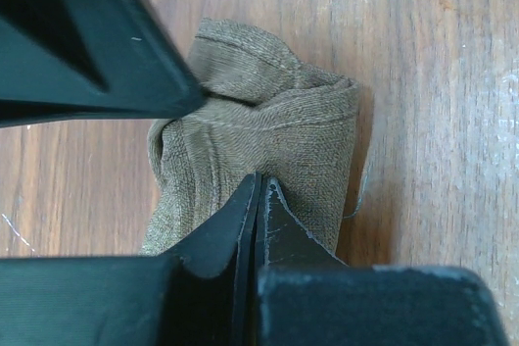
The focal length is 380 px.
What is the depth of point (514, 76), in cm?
13.6
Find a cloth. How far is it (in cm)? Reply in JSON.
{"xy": [275, 118], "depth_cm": 14.1}
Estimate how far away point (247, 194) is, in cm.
12.1
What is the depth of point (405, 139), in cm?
14.6
